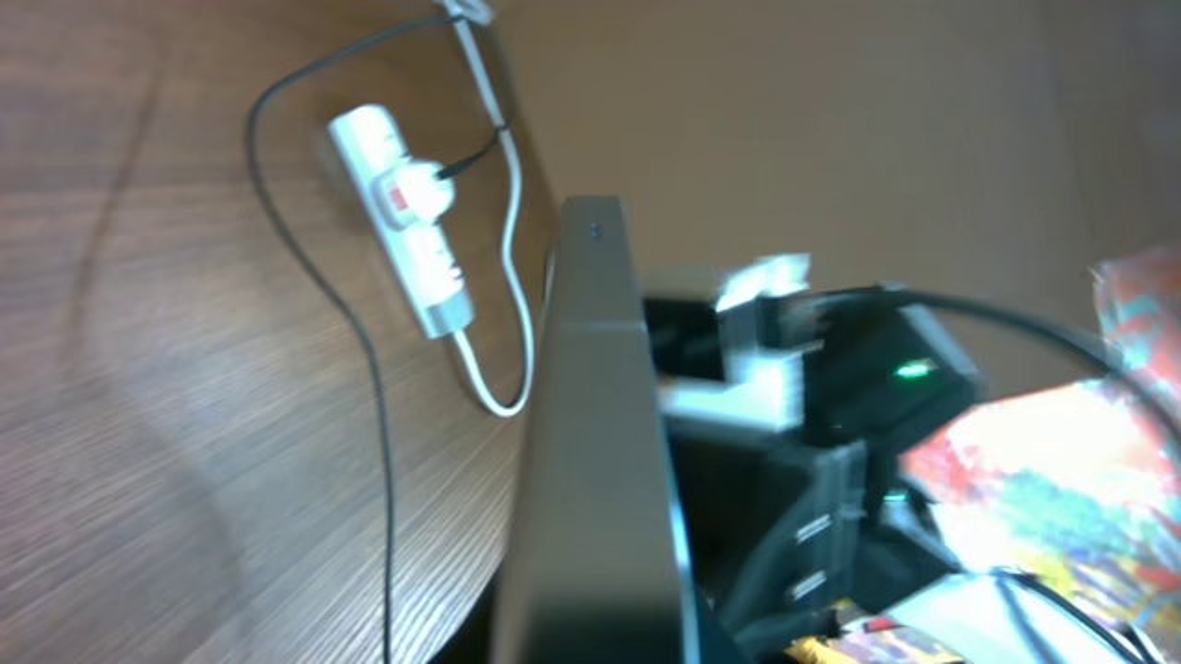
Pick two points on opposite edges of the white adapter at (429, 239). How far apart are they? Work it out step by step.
Physical size ≈ 20.2 cm
Edge pixels: (366, 105), (468, 322)
Apparent size = √((468 - 366)² + (322 - 105)²) = 240 px
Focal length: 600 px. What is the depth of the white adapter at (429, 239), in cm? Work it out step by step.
Distance = focal length × physical size / apparent size = 600 × 20.2 / 240 = 50.5 cm
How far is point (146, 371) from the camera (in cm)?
30.7
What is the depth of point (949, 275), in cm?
77.6
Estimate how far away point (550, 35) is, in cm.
81.5
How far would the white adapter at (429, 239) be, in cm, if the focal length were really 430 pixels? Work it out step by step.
Distance = focal length × physical size / apparent size = 430 × 20.2 / 240 = 36.2 cm
